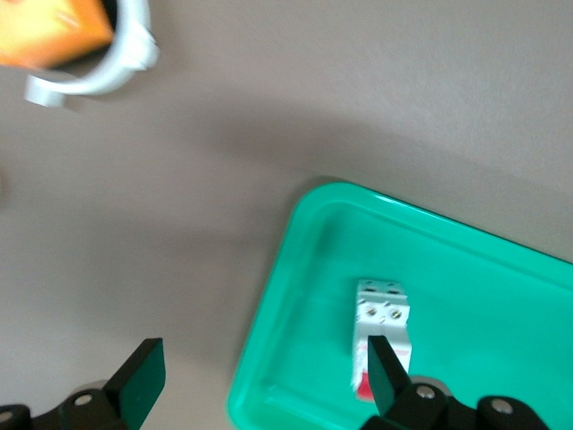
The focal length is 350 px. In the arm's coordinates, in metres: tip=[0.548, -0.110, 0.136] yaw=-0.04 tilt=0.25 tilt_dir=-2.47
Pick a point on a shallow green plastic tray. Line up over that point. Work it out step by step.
Shallow green plastic tray: at (490, 322)
Where the gripper would land: (300, 252)
Offset right in the picture ≈ 0.156 m
Offset up in the picture ≈ -0.064 m
Picture right, in the arm's axes = (cos(yaw), sin(yaw)) = (cos(-0.04), sin(-0.04)) = (0.999, -0.040)
Picture up, in the arm's axes = (-sin(yaw), cos(yaw)) = (0.040, 0.999)
Move = offset right × picture right + offset up × picture up = 0.156 × (0.999, -0.040) + (-0.064) × (0.040, 0.999) = (0.153, -0.070) m
New position = tip + move = (0.548, -0.110) + (0.153, -0.070) = (0.701, -0.180) m
Length of the move = √(0.153² + (-0.070)²) = 0.168 m
Lined up already (within 0.02 m)? 0.168 ≥ 0.02, so no
